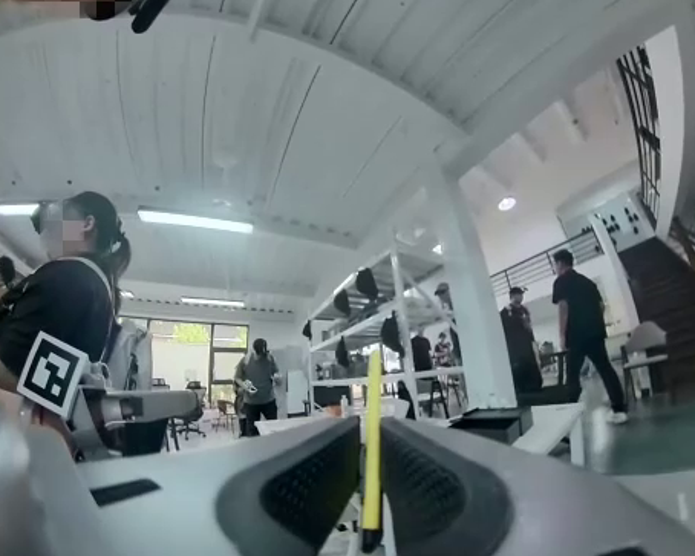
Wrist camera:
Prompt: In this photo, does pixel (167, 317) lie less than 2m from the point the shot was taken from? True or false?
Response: false

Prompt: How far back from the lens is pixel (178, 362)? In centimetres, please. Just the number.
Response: 446.2

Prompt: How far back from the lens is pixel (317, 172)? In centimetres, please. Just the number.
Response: 216.0

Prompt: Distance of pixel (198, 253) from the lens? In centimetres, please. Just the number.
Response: 325.5

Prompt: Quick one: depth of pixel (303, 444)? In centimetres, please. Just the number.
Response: 7.2

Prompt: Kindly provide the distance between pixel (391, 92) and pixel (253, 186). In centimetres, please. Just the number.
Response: 154.9

